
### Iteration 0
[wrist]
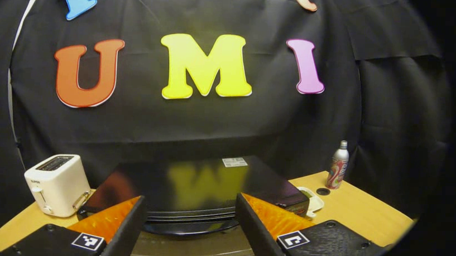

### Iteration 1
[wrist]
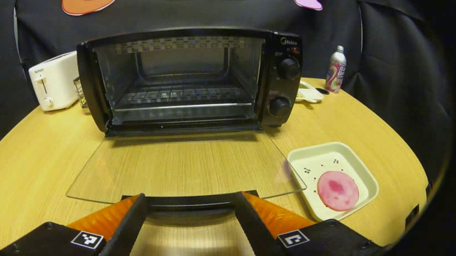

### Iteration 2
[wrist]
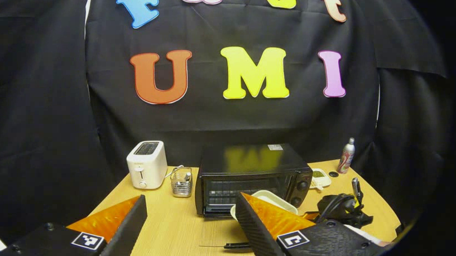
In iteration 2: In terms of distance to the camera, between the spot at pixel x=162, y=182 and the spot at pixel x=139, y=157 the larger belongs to the spot at pixel x=162, y=182.
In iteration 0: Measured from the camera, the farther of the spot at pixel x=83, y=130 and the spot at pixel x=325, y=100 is the spot at pixel x=325, y=100.
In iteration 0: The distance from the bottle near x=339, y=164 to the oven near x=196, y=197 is 46.9 centimetres.
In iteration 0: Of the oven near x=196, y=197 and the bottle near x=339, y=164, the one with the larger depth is the bottle.
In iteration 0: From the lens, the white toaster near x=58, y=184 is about 25.7 centimetres away.
